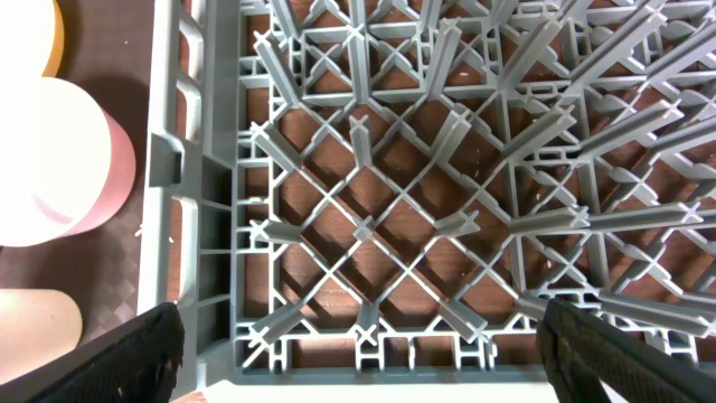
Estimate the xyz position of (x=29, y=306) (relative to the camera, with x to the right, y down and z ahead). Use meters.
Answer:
(-0.219, 0.072, 0.243)

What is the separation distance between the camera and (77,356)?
6.4 centimetres

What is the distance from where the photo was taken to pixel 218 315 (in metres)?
0.253

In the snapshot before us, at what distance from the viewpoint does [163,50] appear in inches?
7.69

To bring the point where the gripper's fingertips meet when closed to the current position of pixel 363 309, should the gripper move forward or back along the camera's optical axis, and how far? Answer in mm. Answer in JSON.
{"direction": "forward", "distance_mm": 155}

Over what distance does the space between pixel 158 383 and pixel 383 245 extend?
192 millimetres

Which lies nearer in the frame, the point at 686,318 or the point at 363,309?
the point at 686,318

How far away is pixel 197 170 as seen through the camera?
0.733 feet

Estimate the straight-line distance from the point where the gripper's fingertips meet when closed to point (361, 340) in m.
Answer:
0.167

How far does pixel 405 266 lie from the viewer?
260mm

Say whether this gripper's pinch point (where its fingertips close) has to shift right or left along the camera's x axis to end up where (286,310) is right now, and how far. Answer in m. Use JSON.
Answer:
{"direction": "left", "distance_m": 0.042}

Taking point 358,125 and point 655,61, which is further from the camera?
point 655,61

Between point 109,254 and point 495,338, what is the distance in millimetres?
299

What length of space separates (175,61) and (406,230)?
7.27 inches

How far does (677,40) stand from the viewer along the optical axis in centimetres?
27.0

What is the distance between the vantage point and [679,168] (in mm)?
259

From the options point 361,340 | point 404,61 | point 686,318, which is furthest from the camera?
point 404,61

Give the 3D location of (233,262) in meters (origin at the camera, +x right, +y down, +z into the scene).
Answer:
(-0.087, 0.045, 0.261)

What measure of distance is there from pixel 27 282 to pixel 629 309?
0.428 m

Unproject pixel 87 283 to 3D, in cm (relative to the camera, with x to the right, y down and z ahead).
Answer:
(-20.8, 6.6, 28.1)

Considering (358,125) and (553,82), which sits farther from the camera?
(553,82)

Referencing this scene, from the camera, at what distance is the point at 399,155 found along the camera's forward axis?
279mm

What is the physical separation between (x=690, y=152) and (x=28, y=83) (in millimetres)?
480

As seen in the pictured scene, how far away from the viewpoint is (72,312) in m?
0.271

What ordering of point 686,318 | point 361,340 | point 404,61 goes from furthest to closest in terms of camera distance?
point 404,61 → point 361,340 → point 686,318

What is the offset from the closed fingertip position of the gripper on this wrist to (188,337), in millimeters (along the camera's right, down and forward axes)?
(-96, 45, 114)

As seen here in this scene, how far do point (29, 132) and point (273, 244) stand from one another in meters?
0.208
